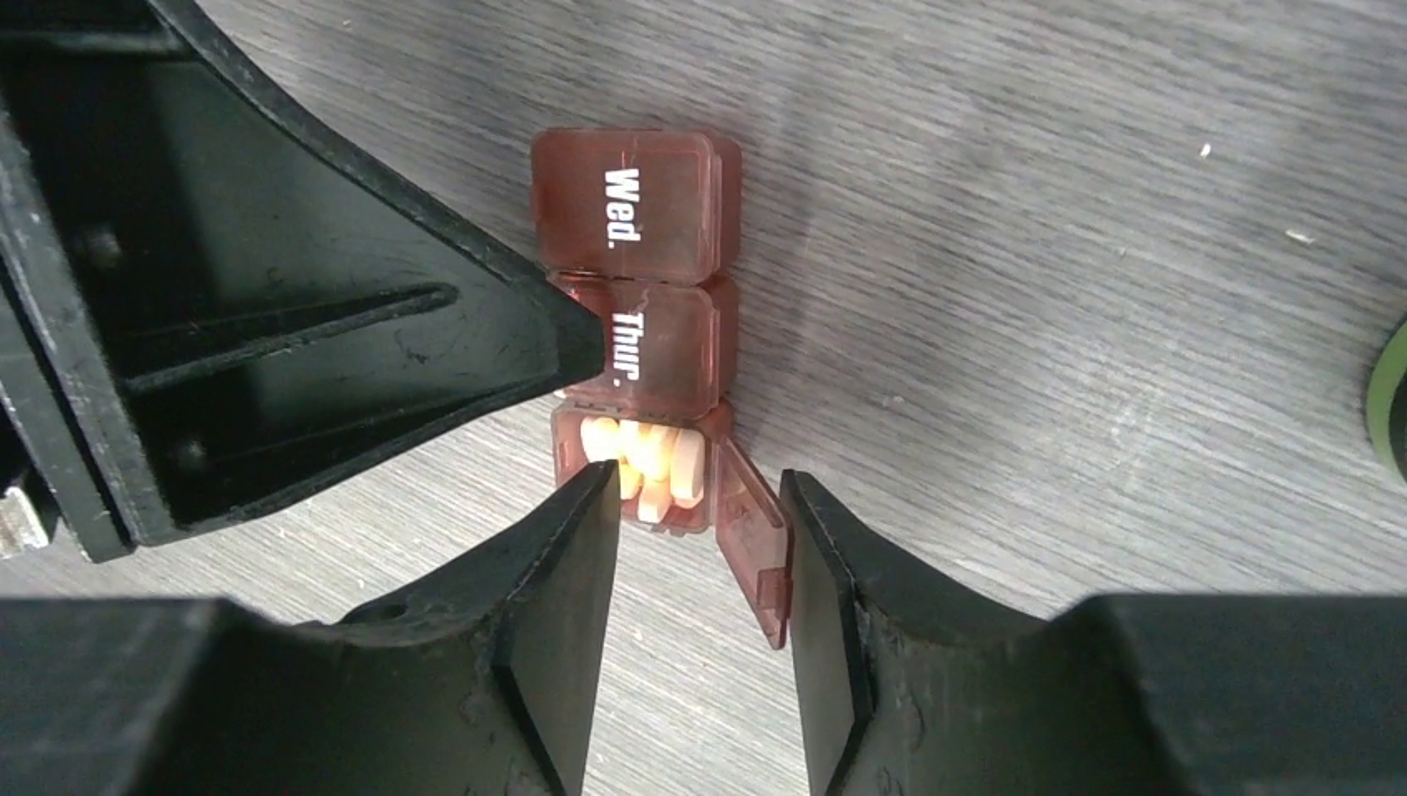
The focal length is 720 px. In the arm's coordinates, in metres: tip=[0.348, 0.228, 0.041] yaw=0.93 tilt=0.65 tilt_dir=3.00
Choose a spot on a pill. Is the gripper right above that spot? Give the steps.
Pill: at (657, 498)
Where the gripper would land: (695, 478)
Offset right in the picture ≈ -0.009 m
Offset up in the picture ≈ -0.006 m
Picture right, in the arm's axes = (cos(yaw), sin(yaw)) = (cos(0.93), sin(0.93)) = (0.598, 0.802)
Picture up, in the arm's axes = (-sin(yaw), cos(yaw)) = (-0.802, 0.598)
Move = offset right × picture right + offset up × picture up = -0.009 × (0.598, 0.802) + (-0.006) × (-0.802, 0.598) = (-0.001, -0.011) m
New position = tip + move = (0.348, 0.228) + (-0.001, -0.011) = (0.347, 0.217) m
Length of the move = √((-0.001)² + (-0.011)²) = 0.011 m
Lined up (within 0.02 m)? 0.011 < 0.02, so yes
